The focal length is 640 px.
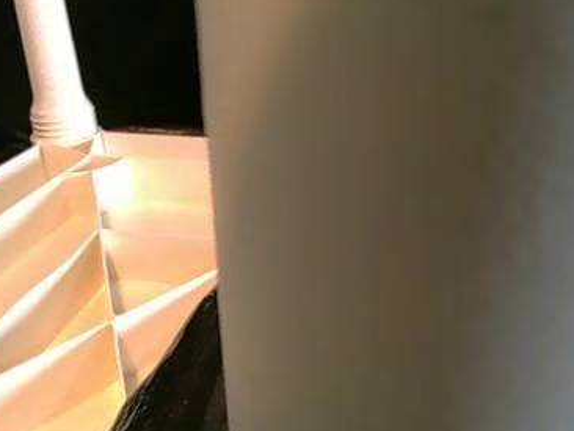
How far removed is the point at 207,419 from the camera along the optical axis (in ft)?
0.21

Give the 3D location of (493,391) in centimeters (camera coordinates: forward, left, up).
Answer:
(5.0, -1.7, -1.5)

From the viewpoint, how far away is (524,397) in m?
0.05

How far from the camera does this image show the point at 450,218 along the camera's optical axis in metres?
0.05

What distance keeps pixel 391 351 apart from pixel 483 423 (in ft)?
0.03

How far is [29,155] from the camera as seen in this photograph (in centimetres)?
33.7

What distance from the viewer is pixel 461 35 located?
0.04 m

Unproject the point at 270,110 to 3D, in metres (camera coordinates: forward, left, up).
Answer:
(0.051, 0.001, 0.008)

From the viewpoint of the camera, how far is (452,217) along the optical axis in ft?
0.15

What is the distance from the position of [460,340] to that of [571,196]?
0.01 m

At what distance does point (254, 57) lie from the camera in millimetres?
50

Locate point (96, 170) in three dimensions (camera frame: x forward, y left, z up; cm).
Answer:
(31.9, 9.2, 2.2)

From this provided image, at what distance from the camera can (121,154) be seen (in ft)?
1.12

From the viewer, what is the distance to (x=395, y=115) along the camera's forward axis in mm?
44

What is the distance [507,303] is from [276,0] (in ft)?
0.10
